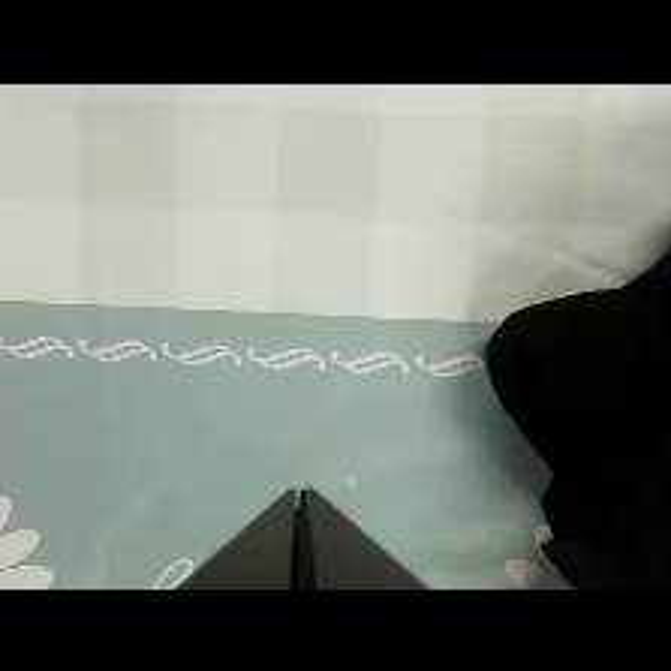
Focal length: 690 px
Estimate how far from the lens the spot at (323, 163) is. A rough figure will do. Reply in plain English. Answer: Looking through the camera, the spot at (323, 163) is about 11 inches away.
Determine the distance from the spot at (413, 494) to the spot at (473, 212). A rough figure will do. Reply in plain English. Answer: The real-world distance between the spot at (413, 494) and the spot at (473, 212) is approximately 5 inches.
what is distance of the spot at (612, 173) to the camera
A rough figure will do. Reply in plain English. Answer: The spot at (612, 173) sits 11 inches from the camera.
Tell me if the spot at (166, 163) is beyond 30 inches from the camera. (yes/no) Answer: No
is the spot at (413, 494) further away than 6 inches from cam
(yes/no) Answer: Yes
